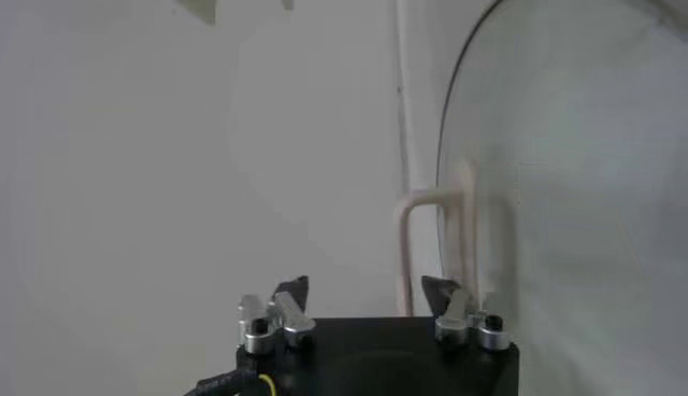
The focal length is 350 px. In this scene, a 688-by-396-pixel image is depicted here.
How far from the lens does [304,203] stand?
0.552 metres

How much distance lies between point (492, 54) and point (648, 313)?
0.533ft

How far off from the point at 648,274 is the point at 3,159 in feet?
2.471

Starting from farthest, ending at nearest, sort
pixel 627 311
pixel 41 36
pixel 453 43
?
pixel 41 36 → pixel 453 43 → pixel 627 311

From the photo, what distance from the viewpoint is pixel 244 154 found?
0.537 m

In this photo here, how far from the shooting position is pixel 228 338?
0.592m

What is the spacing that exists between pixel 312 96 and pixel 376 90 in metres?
0.096

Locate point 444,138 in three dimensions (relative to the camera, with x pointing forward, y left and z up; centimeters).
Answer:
(31.8, -8.7, 5.7)

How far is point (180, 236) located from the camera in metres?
0.559

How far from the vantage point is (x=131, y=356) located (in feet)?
1.963

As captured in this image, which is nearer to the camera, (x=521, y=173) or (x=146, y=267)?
(x=521, y=173)

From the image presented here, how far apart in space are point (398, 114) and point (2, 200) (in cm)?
62.2

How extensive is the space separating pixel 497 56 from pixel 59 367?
79.0 centimetres

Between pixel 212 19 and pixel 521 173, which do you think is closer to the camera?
pixel 521 173

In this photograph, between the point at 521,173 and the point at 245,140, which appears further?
the point at 245,140

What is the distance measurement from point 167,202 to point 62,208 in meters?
0.164

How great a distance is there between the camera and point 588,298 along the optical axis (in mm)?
155

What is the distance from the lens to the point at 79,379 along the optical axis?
0.603 m

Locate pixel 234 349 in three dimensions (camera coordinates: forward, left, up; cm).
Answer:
(59.6, 19.1, -25.0)

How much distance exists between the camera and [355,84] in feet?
1.708

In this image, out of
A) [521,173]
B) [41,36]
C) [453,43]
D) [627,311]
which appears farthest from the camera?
[41,36]

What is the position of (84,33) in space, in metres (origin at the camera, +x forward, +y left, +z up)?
(0.500, 0.376, 0.239)

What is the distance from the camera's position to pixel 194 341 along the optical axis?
0.593 meters
